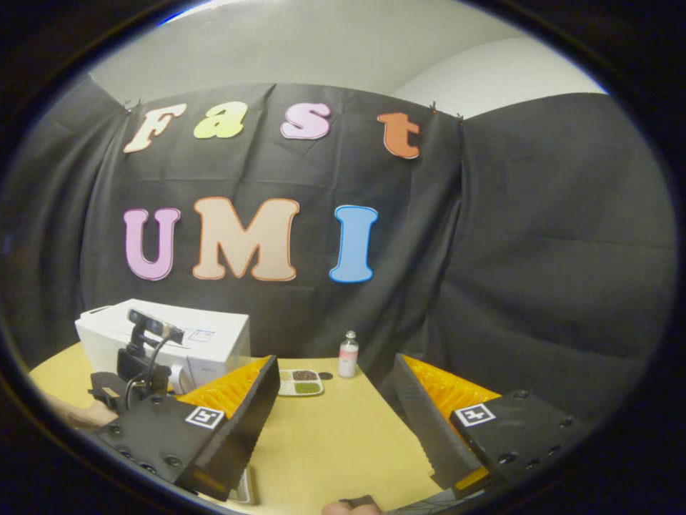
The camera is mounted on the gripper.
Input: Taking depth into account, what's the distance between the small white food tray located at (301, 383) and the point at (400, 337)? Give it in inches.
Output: My estimate is 19 in.
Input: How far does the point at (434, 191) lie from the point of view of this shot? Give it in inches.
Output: It's roughly 32 in from the lens.
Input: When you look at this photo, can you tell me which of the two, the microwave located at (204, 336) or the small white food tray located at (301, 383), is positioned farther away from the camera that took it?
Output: The small white food tray sits farther back.
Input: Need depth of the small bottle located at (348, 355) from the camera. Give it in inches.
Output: Somewhere near 26 in.
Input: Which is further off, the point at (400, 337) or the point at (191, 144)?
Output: It's the point at (400, 337).
